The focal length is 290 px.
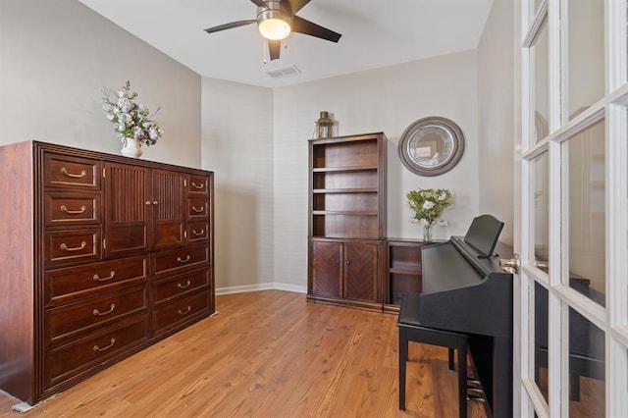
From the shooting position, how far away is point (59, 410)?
5.45 ft

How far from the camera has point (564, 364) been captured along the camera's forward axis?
28.6 inches

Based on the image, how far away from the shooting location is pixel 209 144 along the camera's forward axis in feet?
12.5

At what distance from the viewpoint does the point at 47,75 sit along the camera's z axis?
223 centimetres

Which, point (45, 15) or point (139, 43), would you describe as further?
point (139, 43)

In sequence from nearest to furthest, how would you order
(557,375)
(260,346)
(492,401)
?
(557,375), (492,401), (260,346)

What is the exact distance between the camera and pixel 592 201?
24.3 inches

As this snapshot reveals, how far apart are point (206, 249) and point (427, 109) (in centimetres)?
291

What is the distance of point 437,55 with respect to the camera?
10.7 feet

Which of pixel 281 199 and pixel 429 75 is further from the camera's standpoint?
pixel 281 199

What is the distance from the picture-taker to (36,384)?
171 cm

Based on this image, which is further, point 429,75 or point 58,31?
point 429,75

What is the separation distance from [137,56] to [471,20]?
3.26m

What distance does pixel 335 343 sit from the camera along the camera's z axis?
2.46m

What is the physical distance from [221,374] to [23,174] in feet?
5.77

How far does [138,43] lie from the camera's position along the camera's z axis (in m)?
2.96

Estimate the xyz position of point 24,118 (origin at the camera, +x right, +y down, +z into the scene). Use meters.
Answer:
(-2.09, -0.65, 2.08)

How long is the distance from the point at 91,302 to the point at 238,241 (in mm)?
2001

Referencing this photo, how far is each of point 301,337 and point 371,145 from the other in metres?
2.29

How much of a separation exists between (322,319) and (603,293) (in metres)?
2.67

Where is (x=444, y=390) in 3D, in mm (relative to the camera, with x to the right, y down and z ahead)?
(824, 1138, 1819)

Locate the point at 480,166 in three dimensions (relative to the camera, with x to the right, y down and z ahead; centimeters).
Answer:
(171, -44, 297)

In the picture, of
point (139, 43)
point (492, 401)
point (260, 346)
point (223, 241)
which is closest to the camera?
point (492, 401)
